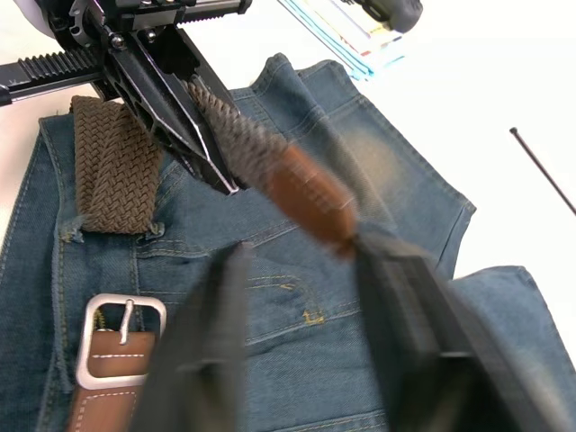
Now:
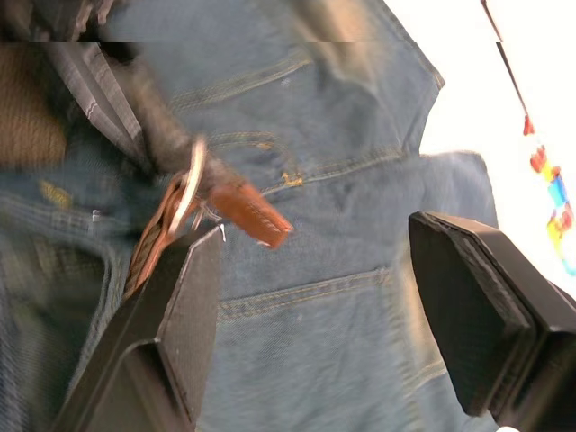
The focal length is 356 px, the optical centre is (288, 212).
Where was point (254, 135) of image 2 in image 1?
[277, 278]
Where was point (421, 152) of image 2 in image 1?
[454, 278]
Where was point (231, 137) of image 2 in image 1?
[258, 281]
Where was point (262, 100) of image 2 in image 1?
[287, 246]
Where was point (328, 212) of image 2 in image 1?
[348, 347]
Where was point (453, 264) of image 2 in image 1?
on the gripper
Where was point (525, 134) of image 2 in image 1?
out of view
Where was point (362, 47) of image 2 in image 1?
[381, 188]
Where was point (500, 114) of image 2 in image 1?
[550, 230]
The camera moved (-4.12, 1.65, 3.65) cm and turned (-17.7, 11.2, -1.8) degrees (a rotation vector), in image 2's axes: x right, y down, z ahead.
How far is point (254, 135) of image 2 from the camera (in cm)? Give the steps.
In image 1: (277, 278)
Lens distortion: small
Corrected for the turn = (277, 278) rotated by (17.7, -11.2, 1.8) degrees = (206, 165)
Parallax in x = 206 - 254 = -48 px
Pixels from centre = 206 - 288 = -82 px
Depth = (focal length * move right - pixels from centre * move ahead) / parallax = (356 * (-4.12) - (-82) * 3.65) / (-48) = (-1466.72 - (-299.3)) / (-48) = -1167.42 / (-48) = 24.3 cm
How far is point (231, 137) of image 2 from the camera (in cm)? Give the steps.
In image 1: (258, 281)
Lens distortion: small
Corrected for the turn = (258, 281) rotated by (17.7, -11.2, 1.8) degrees = (186, 168)
Parallax in x = 186 - 231 = -45 px
Pixels from centre = 186 - 288 = -102 px
Depth = (focal length * move right - pixels from centre * move ahead) / parallax = (356 * (-4.12) - (-102) * 3.65) / (-45) = (-1466.72 - (-372.3)) / (-45) = -1094.42 / (-45) = 24.3 cm
